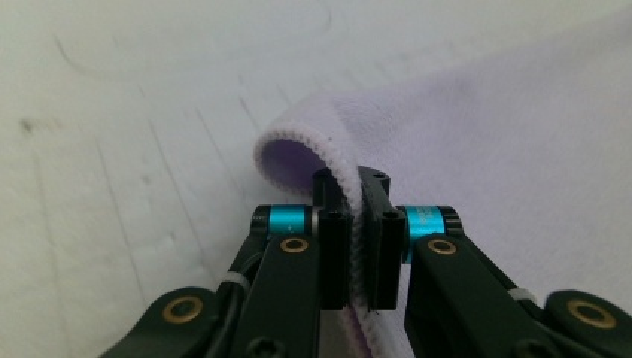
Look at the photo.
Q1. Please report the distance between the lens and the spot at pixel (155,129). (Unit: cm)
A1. It's 13.1 cm away.

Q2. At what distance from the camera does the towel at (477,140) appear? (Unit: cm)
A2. 15.8 cm or so.

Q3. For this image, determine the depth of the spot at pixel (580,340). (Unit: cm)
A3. The camera is 5.0 cm from the spot at pixel (580,340).

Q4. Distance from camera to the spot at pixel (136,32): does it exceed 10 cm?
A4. yes

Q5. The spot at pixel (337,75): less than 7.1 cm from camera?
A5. no

